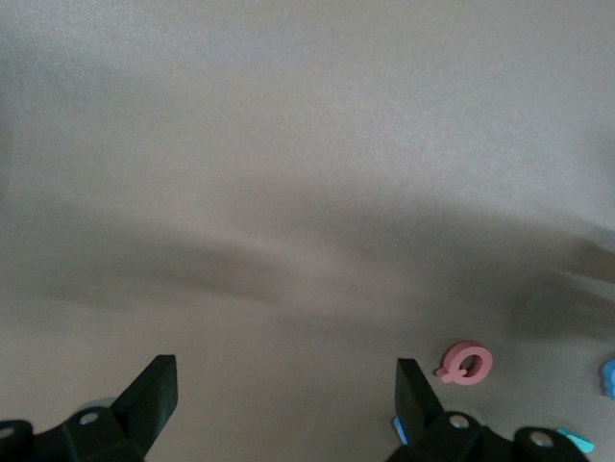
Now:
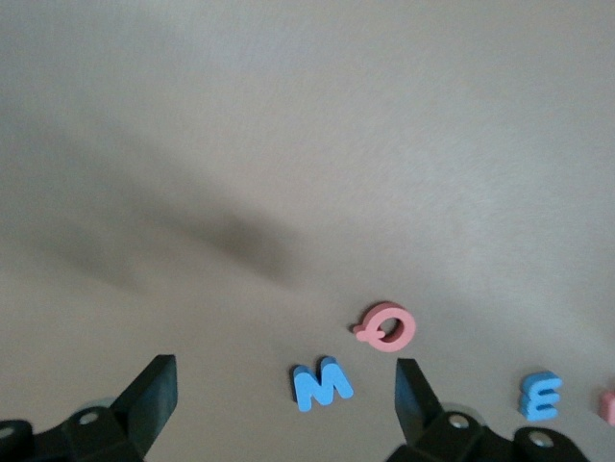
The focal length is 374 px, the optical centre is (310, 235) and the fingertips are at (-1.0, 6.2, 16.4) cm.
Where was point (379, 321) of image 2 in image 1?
[459, 361]
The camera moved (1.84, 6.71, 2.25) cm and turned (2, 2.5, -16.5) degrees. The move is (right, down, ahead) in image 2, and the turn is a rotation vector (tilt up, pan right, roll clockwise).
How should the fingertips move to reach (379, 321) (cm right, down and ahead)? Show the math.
Same point in image 1: (459, 361)
Lens distortion: small
With the camera's turn undone = (459, 361) rotated by (-2, -2.5, 16.5) degrees = (399, 409)
Shift in y = 409 - 321 = 88 px
Pixels from centre = 409 - 235 = 174 px
Depth = (focal length * move down - pixels from centre * move ahead) / shift = (374 * 6.71 - 174 * 2.25) / 88 = (2509.54 - 391.5) / 88 = 2118.04 / 88 = 24.1 cm
Right of the camera = (x - centre x) * depth / focal length = (379 - 310) * 24.1 / 374 = 4.4 cm
Down from the camera = (y - centre y) * depth / focal length = (321 - 235) * 24.1 / 374 = 5.5 cm
Offset = (right, down, depth) - fingertips = (4.4, 5.5, 24.1) - (-1.0, 6.2, 16.4) = (5.4, -0.7, 7.7) cm
Between the fingers? no
